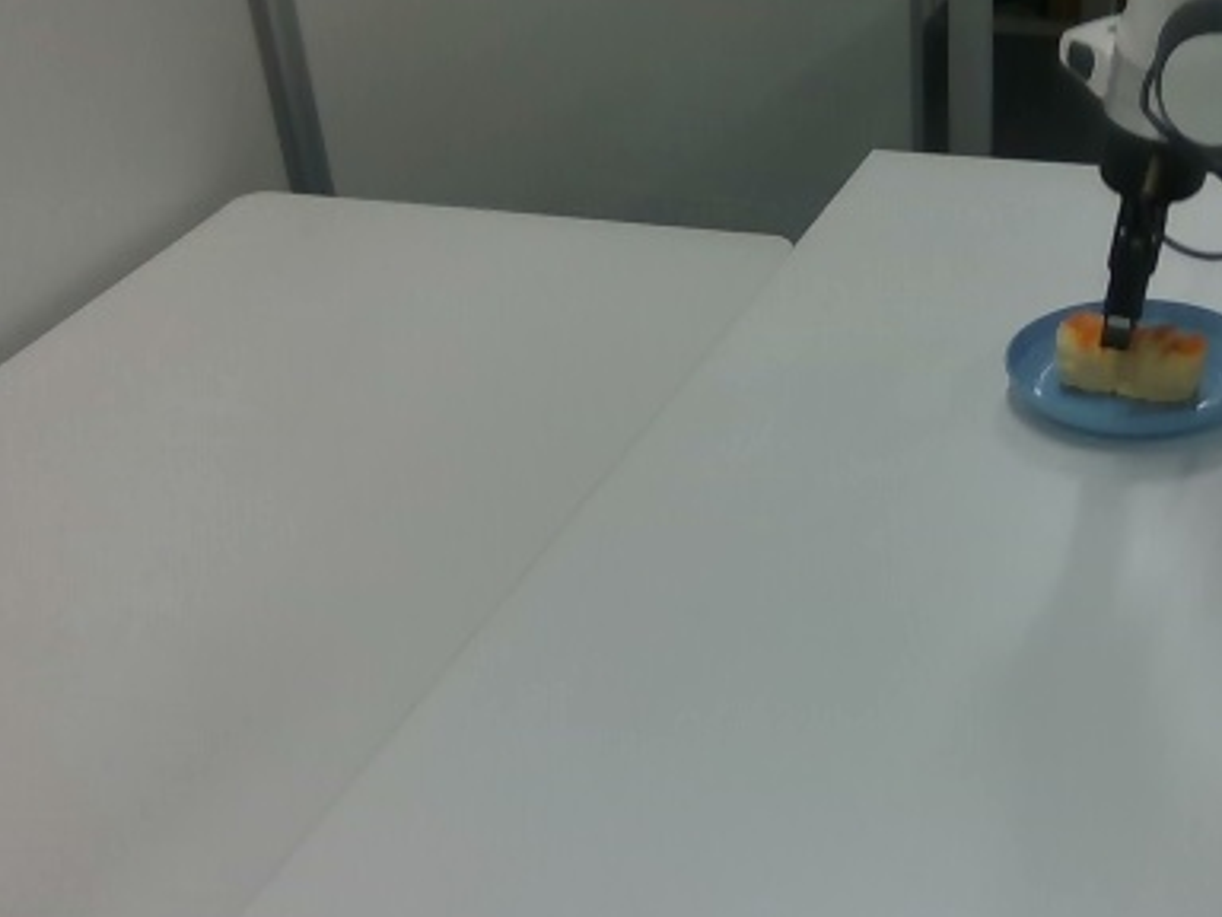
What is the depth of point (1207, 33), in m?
1.137
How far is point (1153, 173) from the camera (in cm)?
132.9
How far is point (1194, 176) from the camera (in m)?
1.339
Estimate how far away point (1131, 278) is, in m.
1.355
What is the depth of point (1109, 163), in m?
1.347
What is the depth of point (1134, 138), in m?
1.326
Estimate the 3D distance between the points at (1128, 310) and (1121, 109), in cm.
14.1
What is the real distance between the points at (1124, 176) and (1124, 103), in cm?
5.7
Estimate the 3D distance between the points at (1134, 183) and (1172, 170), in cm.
2.7
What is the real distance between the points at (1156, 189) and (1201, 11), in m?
0.204
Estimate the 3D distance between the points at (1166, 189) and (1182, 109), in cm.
17.6
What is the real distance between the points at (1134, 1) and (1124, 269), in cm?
18.4
